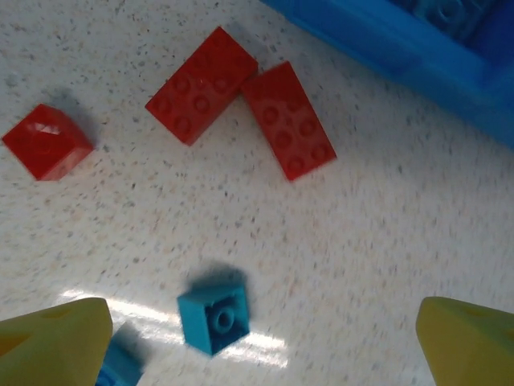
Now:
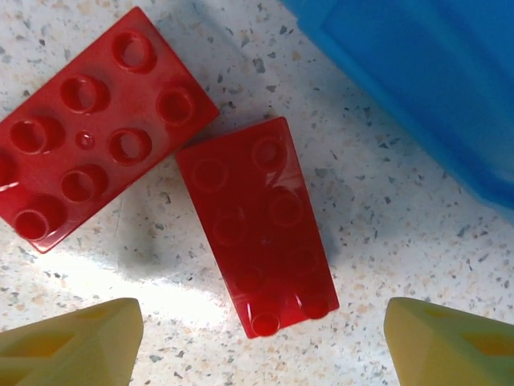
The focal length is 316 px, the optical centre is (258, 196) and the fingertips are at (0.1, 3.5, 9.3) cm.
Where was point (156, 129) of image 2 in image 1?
[232, 72]
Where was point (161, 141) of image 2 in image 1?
[235, 78]
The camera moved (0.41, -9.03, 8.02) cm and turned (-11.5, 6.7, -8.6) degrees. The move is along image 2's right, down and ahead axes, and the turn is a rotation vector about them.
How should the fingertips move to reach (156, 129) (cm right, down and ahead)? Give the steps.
In image 1: (232, 72)
Lens distortion: small
Corrected for the turn = (232, 72) rotated by (11.5, -6.7, 8.6) degrees = (216, -17)
Disparity in y = -17 - 129 = -146 px
Pixels from centre = -17 - 196 = -213 px
Depth = (focal length * move down - pixels from centre * move ahead) / disparity = (316 * (-9.03) - (-213) * 8.02) / (-146) = (-2853.48 - (-1708.26)) / (-146) = -1145.22 / (-146) = 7.8 cm
Right of the camera = (x - centre x) * depth / focal length = (156 - 258) * 7.8 / 316 = -2.5 cm
Down from the camera = (y - centre y) * depth / focal length = (129 - 196) * 7.8 / 316 = -1.7 cm
Offset = (right, down, depth) - fingertips = (-2.5, -1.7, 7.8) - (0.1, 3.5, 9.3) = (-2.6, -5.2, -1.5) cm
Between the fingers? no
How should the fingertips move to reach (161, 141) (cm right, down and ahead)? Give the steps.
In image 1: (235, 78)
Lens distortion: small
Corrected for the turn = (235, 78) rotated by (11.5, -6.7, 8.6) degrees = (218, -9)
Disparity in y = -9 - 141 = -150 px
Pixels from centre = -9 - 196 = -205 px
Depth = (focal length * move down - pixels from centre * move ahead) / disparity = (316 * (-9.03) - (-205) * 8.02) / (-150) = (-2853.48 - (-1644.1)) / (-150) = -1209.38 / (-150) = 8.1 cm
Right of the camera = (x - centre x) * depth / focal length = (161 - 258) * 8.1 / 316 = -2.5 cm
Down from the camera = (y - centre y) * depth / focal length = (141 - 196) * 8.1 / 316 = -1.4 cm
Offset = (right, down, depth) - fingertips = (-2.5, -1.4, 8.1) - (0.1, 3.5, 9.3) = (-2.6, -4.9, -1.2) cm
Between the fingers? no
